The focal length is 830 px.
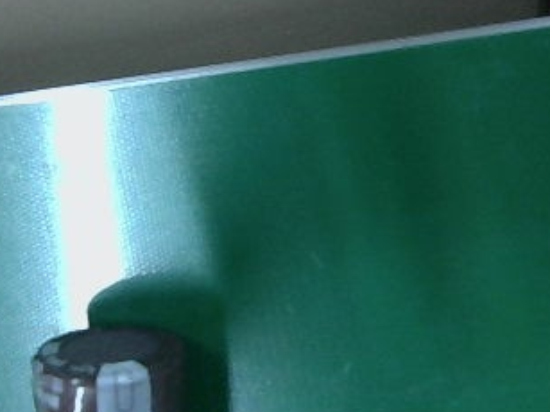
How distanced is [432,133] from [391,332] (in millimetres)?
43

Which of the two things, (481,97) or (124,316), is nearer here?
(481,97)

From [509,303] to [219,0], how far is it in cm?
11.8

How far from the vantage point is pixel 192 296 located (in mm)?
180

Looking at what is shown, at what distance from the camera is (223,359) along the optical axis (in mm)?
182

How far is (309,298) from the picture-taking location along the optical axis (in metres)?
0.176

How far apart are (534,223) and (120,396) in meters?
0.089

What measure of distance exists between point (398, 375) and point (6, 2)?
0.512 ft

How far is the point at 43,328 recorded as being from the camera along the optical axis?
18.7cm

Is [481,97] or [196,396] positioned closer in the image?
[481,97]

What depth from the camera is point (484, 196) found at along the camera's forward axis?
0.166 meters

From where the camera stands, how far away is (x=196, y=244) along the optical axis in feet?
0.581

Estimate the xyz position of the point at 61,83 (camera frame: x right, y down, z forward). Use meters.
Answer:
(-0.063, -0.036, 0.243)

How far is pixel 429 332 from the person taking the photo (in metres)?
0.173

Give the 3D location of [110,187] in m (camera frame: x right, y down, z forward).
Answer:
(-0.035, -0.004, 0.178)

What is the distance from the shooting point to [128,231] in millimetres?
179

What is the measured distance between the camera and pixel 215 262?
17.8 cm

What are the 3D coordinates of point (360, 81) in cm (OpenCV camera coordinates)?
(1.7, -2.5, 16.4)
